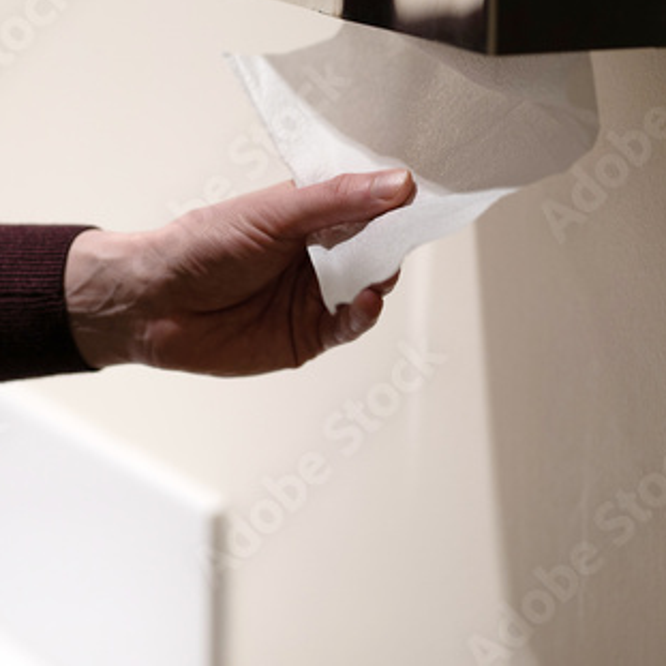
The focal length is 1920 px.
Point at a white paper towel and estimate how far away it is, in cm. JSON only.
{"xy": [418, 131], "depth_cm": 90.6}
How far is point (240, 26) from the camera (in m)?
1.276
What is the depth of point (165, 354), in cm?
110.7
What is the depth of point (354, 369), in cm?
122.5
